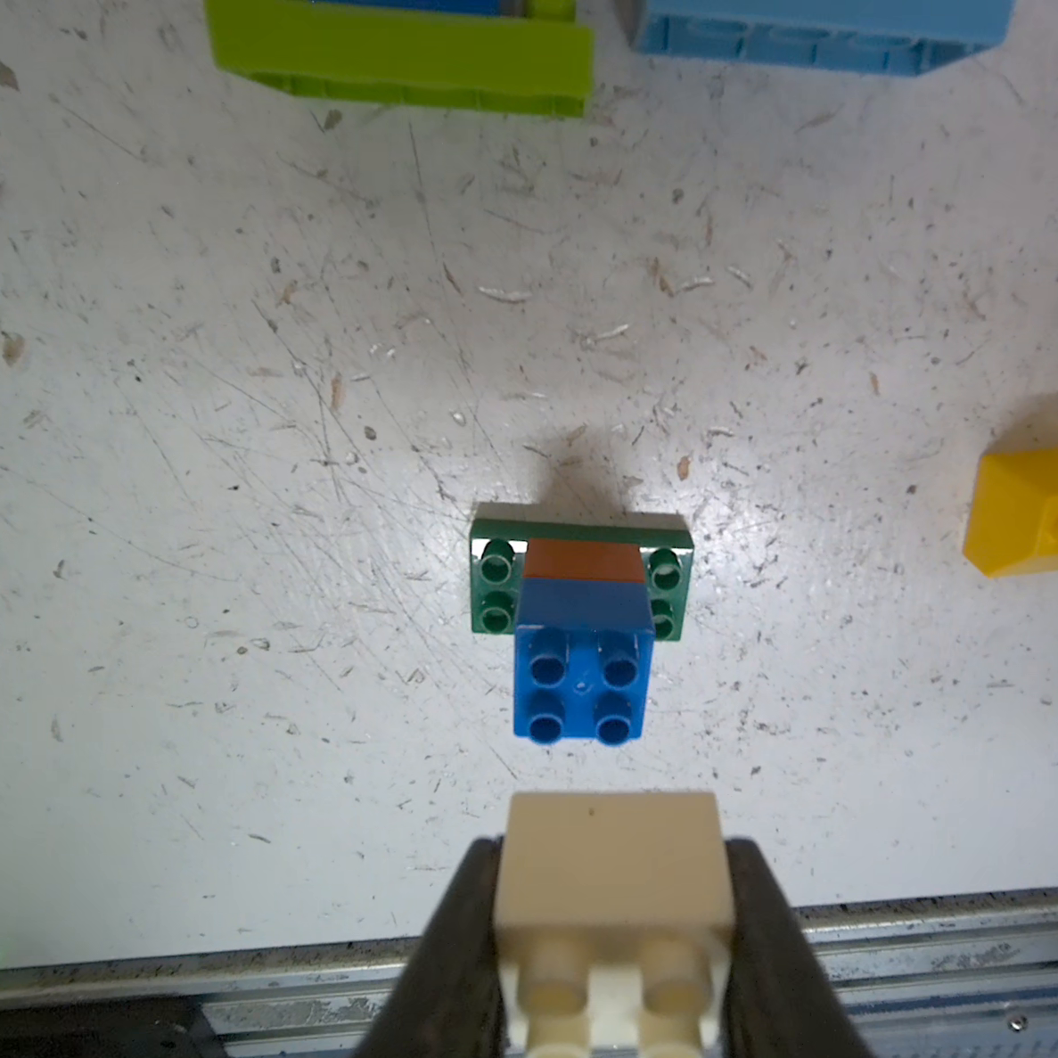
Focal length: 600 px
[request] If a torch held at the camera lights two identical objects, which ends up lit more weakly, the blue brick near (584, 621) or the white lego brick near (613, 911)?
[reply] the blue brick
[request] If a grayscale depth render shows close things white and distant things black, which would be whiter, the white lego brick near (613, 911) or the blue brick near (584, 621)?
[reply] the white lego brick
